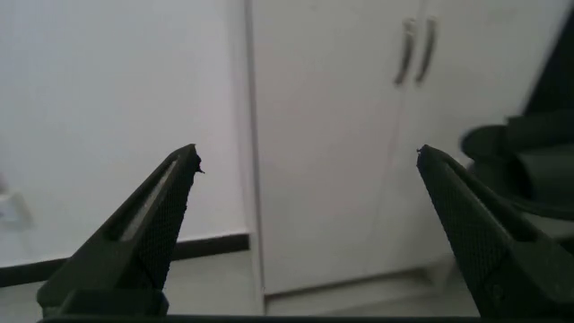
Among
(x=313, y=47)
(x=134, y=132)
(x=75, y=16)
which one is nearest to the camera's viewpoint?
(x=313, y=47)

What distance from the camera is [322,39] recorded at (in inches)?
13.73

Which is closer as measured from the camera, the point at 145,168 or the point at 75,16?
the point at 75,16

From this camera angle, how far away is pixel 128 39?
0.51 m

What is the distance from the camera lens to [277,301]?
68.5cm

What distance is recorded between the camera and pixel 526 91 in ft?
1.52

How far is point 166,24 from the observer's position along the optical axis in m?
0.52

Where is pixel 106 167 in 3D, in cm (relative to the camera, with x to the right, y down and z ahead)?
(-37.3, 0.8, 61.0)

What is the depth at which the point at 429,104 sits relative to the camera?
43.3 cm

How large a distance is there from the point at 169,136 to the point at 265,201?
28.5cm

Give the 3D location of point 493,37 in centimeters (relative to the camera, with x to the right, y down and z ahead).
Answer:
(29.5, -17.8, 40.4)

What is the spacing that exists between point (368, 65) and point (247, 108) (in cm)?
16.7

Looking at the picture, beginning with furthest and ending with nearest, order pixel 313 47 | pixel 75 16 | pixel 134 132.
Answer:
1. pixel 134 132
2. pixel 75 16
3. pixel 313 47

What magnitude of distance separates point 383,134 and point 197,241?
0.54m

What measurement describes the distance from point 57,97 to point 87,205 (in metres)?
0.24

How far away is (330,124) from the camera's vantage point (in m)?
0.41

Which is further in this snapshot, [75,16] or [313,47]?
[75,16]

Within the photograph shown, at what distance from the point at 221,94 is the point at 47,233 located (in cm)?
51.0

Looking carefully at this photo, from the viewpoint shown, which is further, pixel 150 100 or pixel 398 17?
pixel 150 100

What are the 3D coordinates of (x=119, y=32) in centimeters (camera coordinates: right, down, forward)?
(-28.6, -22.8, 50.5)

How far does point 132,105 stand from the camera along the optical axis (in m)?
0.56

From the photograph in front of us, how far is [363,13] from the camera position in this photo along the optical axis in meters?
0.35

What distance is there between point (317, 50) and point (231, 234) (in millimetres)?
557
